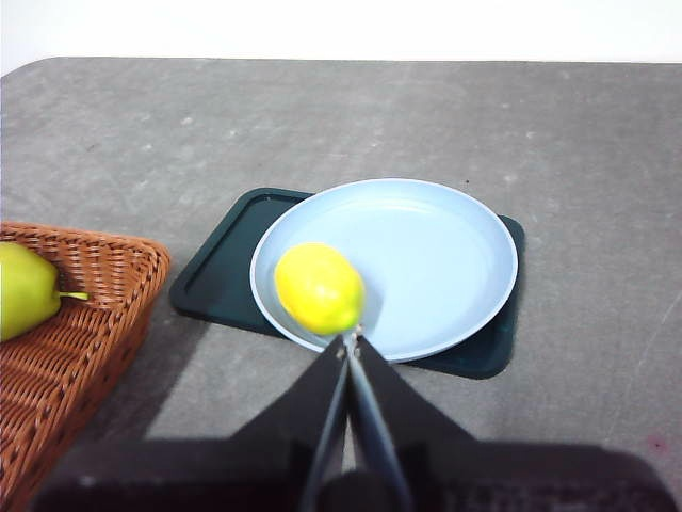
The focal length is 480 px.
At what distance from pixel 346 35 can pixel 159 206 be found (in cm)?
39.2

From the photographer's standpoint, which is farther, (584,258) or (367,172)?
(367,172)

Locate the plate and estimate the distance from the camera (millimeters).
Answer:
(426, 255), 387 millimeters

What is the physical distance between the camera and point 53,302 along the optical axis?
0.363 m

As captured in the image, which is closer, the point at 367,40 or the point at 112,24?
the point at 367,40

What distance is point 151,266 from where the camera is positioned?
1.093 ft

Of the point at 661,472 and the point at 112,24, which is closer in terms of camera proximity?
the point at 661,472

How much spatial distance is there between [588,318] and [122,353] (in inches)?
12.69

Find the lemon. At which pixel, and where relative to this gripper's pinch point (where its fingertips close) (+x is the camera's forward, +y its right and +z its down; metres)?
(318, 288), offset (0.183, -0.021, -0.008)

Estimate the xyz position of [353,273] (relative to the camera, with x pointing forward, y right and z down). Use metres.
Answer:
(0.322, 0.003, 0.013)

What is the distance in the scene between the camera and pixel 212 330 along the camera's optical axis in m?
0.369

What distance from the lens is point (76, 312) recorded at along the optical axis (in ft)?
1.250

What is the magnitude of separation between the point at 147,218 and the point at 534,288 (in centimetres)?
36.9

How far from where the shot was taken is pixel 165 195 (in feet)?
1.679

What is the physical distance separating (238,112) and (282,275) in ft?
1.279

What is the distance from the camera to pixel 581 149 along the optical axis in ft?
1.618

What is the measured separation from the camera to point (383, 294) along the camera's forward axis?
36.3cm

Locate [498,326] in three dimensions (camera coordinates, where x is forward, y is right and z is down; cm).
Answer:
(33.4, 10.3, 5.0)

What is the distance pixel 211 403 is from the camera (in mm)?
322
